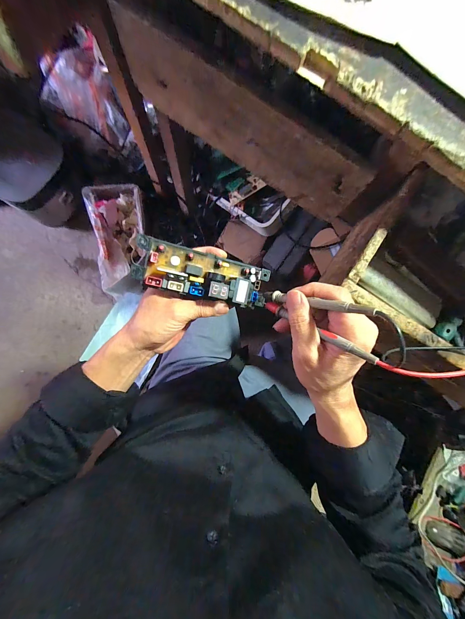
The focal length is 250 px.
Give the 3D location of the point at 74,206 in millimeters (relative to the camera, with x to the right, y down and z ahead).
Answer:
(-606, -394, 949)

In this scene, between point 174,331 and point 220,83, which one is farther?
point 220,83

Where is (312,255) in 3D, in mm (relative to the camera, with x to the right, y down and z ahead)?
(231, -157, 714)

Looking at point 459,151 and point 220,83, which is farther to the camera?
point 220,83

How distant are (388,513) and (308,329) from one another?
235 mm

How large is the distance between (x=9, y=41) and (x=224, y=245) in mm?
622

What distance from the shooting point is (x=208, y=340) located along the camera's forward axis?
50.0 cm

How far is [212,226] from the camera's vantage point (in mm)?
925

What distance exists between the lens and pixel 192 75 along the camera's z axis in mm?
339

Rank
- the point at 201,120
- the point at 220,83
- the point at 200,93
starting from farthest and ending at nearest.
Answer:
the point at 201,120 > the point at 200,93 > the point at 220,83

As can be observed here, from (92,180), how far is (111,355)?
907 mm

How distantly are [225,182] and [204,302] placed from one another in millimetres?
596

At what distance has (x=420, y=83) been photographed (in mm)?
241

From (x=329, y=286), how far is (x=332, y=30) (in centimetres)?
24.9

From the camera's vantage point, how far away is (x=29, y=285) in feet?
3.269

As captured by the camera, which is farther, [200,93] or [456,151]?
[200,93]

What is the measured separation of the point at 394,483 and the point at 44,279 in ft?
4.025

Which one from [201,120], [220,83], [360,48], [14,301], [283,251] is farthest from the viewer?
[14,301]

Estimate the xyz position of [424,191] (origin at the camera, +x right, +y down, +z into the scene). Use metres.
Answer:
(0.287, -0.176, 0.370)

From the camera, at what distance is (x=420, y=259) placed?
401 mm

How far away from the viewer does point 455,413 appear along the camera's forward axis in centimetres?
63.0

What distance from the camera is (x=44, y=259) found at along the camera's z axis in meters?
1.010

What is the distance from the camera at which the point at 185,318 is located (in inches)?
11.37
